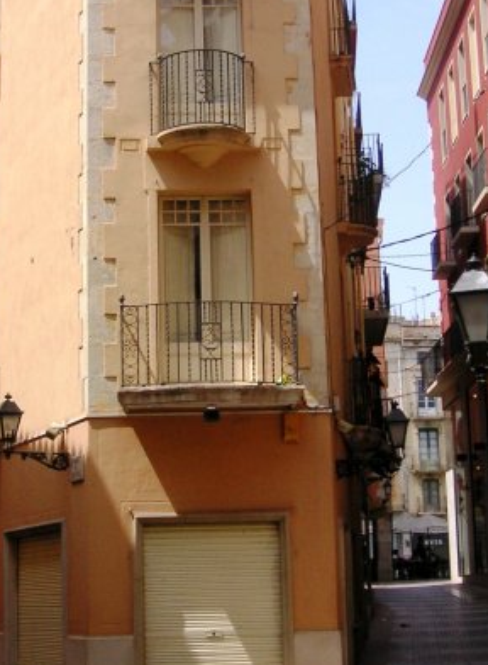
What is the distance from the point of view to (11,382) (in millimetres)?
21924

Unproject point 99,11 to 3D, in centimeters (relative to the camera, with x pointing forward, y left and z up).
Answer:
(1927, 186, 412)

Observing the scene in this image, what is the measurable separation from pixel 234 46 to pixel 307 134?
1531 mm

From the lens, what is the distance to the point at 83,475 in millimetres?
18397

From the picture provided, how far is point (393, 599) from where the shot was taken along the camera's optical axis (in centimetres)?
3764

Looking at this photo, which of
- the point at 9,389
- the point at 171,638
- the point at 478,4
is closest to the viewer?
the point at 171,638

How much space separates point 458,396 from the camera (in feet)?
125

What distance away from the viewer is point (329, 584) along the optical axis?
18223 millimetres

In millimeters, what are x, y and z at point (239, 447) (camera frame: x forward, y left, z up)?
(18369, 54, -1364)

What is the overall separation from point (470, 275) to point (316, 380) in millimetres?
7166

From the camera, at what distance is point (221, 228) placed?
19131mm

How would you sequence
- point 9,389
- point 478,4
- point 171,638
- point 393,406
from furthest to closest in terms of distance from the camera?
point 478,4 → point 393,406 → point 9,389 → point 171,638

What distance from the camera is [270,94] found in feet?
63.0

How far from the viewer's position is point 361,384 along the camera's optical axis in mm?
22740

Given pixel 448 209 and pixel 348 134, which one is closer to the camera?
pixel 348 134

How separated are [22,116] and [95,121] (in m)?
3.12

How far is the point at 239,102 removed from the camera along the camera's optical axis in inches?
750

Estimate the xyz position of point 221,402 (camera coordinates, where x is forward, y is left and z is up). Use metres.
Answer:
(17.82, 0.27, -0.81)

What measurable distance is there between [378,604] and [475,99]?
11.9m

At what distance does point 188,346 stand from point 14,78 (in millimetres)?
6033

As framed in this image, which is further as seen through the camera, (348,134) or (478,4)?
(478,4)

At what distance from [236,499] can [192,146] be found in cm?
430

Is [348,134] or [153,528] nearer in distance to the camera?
[153,528]
